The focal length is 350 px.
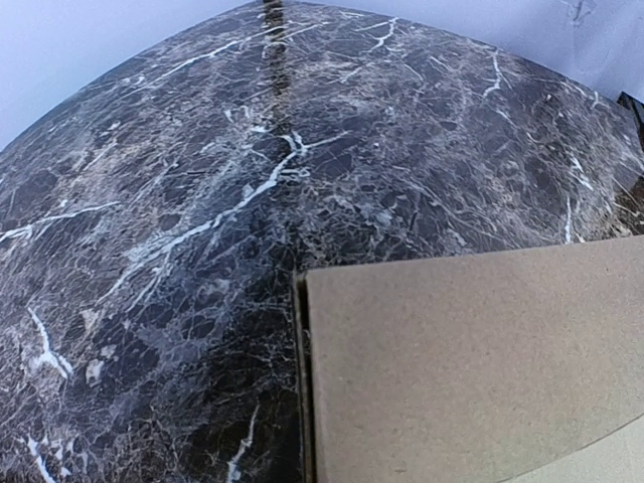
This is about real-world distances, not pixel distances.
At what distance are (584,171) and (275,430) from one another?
1.090 ft

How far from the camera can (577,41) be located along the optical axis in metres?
0.385

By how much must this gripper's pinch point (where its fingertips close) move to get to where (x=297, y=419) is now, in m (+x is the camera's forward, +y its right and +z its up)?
(0.057, -0.010, -0.030)

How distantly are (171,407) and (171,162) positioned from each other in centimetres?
19.1

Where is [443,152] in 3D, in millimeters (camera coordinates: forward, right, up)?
(262, 106, 74)

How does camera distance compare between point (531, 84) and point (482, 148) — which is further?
point (531, 84)

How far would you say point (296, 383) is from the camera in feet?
0.528

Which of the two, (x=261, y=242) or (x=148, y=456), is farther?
(x=261, y=242)

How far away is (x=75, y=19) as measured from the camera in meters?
0.340

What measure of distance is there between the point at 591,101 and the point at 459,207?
0.351 meters

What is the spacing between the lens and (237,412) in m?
0.152

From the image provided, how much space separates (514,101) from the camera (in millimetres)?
320

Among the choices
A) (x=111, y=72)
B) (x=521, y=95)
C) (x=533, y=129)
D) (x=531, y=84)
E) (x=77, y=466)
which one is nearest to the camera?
(x=77, y=466)

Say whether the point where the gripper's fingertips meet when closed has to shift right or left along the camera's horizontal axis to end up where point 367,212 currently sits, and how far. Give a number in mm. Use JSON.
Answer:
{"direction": "right", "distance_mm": 33}

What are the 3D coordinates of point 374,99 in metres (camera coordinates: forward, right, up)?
(0.310, 0.059, 0.139)

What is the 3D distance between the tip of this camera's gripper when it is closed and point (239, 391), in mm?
79

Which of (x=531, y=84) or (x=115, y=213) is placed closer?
(x=115, y=213)

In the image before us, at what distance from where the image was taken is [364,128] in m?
0.281

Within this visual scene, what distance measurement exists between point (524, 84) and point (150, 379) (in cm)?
48.8

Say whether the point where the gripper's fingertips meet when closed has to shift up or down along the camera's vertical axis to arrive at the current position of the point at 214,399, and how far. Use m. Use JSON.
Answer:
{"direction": "down", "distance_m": 0.024}

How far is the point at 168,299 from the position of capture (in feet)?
0.620

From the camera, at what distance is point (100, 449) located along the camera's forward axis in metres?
0.135

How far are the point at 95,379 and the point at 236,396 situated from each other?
8.6 centimetres

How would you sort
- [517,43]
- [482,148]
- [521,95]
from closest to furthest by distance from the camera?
[482,148], [521,95], [517,43]

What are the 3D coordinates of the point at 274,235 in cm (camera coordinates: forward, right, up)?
(21.5, -2.4, 0.4)

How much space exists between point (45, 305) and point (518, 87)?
0.521m

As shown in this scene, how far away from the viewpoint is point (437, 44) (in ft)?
1.340
